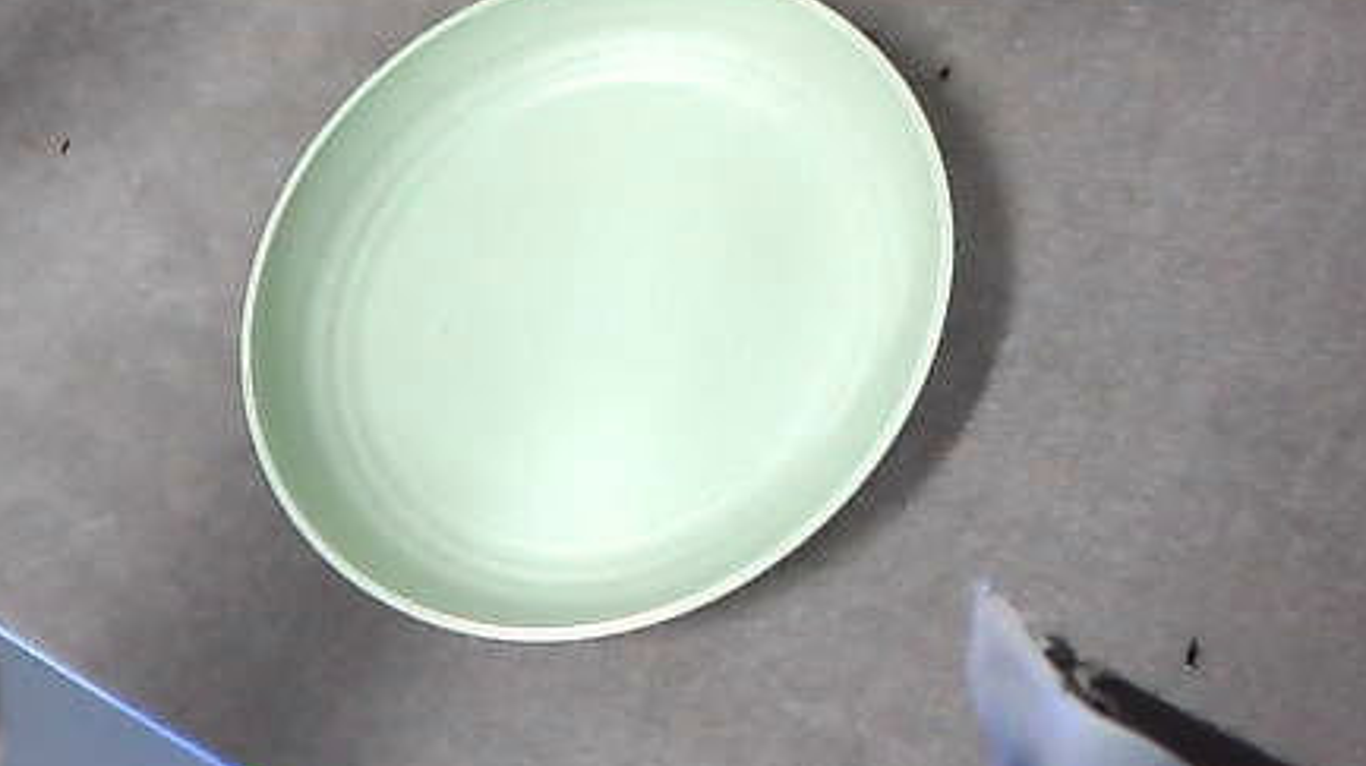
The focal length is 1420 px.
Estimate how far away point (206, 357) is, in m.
0.441
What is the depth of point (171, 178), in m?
0.475
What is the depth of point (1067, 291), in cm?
35.1
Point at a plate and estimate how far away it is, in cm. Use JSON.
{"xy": [600, 291], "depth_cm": 39.3}
